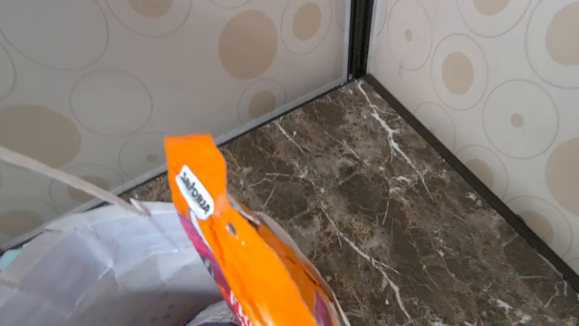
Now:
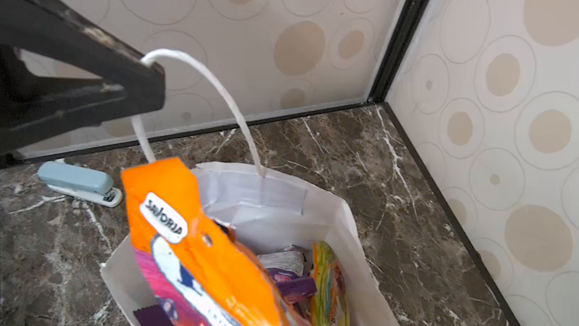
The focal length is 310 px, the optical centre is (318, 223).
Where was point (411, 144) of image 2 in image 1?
[407, 111]
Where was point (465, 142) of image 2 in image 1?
[467, 87]
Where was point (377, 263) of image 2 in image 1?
[392, 264]
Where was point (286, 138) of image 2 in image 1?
[259, 149]
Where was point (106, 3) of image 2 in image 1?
[9, 63]
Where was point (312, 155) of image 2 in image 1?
[292, 159]
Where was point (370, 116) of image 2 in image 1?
[352, 95]
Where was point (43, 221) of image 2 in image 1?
hidden
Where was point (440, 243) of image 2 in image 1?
[466, 218]
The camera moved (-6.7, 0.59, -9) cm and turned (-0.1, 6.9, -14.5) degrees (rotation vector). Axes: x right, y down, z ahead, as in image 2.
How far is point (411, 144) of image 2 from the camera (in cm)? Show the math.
Match in image 1: (407, 111)
Lens distortion: small, but non-square pixels can throw off triangulation
Depth ≈ 69.7 cm
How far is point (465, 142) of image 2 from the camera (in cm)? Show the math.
Match in image 1: (467, 87)
Lens distortion: small, but non-square pixels can throw off triangulation
Depth ≈ 58.0 cm
